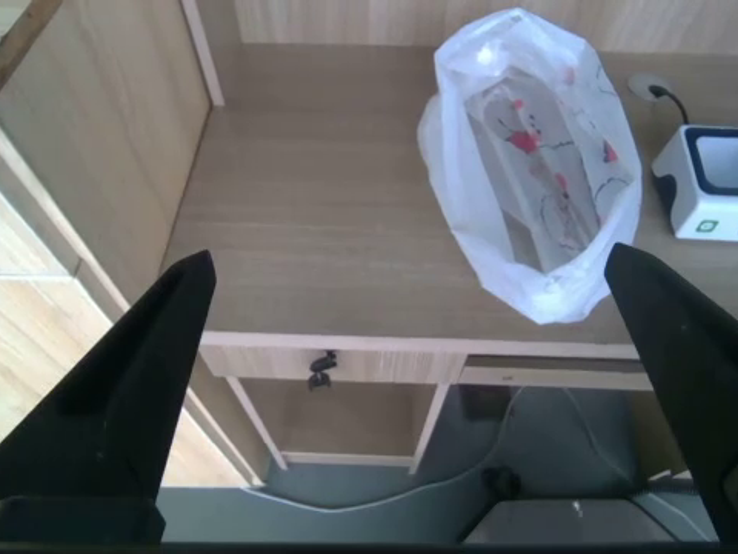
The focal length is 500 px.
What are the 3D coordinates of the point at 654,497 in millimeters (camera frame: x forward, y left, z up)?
(1065, -590, -459)

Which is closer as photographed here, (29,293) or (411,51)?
(29,293)

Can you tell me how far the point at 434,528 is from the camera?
102.4 centimetres

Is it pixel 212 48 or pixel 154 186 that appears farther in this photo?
pixel 212 48

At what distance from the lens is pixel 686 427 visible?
0.097 m

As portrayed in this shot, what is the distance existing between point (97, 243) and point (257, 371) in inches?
9.42

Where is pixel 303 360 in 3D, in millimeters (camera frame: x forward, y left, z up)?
(532, 70, -88)

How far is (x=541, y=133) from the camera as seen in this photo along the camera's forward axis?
61.3 centimetres

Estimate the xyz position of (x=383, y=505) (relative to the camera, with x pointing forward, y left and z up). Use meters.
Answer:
(1.046, -0.026, -0.472)

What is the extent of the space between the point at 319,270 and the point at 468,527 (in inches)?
30.05

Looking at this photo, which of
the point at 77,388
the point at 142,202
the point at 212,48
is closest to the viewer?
the point at 77,388

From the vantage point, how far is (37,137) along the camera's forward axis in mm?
318

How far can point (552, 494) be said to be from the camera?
3.488ft

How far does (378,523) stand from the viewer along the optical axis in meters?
1.027

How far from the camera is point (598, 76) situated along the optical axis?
537 millimetres

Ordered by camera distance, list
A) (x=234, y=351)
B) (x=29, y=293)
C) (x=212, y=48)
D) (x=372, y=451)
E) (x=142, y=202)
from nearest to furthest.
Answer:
(x=29, y=293), (x=142, y=202), (x=234, y=351), (x=212, y=48), (x=372, y=451)

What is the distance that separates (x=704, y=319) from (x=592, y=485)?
1144 millimetres

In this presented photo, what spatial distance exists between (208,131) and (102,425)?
1.998 ft

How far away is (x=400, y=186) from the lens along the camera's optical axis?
1.930ft

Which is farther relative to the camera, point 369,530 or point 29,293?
point 369,530

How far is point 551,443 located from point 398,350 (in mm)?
789

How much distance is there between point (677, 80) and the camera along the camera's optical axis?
70.9 cm

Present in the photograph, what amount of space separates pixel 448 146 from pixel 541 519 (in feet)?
2.852
